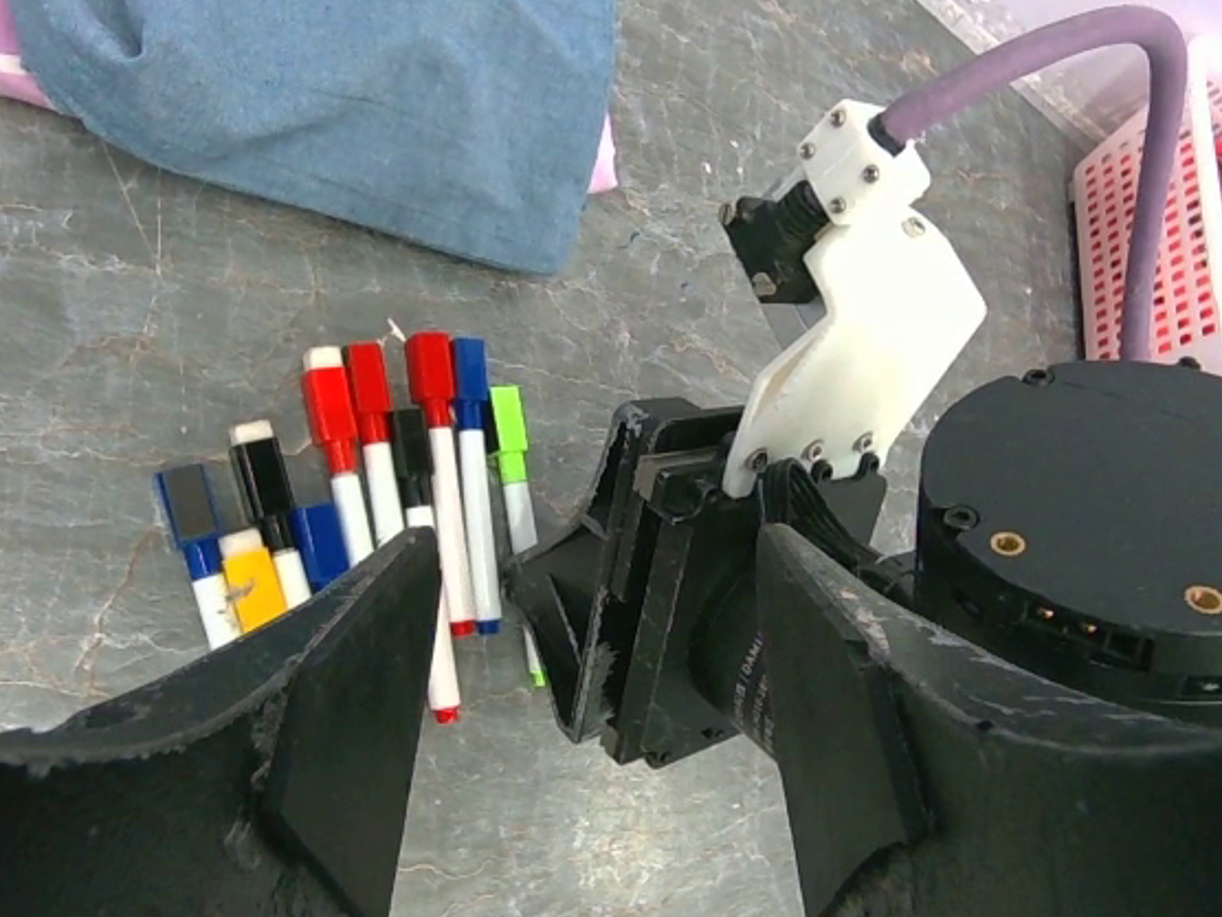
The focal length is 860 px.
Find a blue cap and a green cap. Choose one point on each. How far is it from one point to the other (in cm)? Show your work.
Blue cap: pixel (471, 359), depth ~ 30.5 cm
Green cap: pixel (510, 425), depth ~ 30.9 cm
Gap in the image plane ~ 2.7 cm
Depth gap = 30.9 - 30.5 = 0.4 cm
Distance = sqrt(gap in the image plane**2 + depth gap**2) = sqrt(2.7**2 + 0.4**2) = 2.7 cm
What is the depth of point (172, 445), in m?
0.258
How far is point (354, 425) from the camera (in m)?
0.278
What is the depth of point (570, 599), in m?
0.265
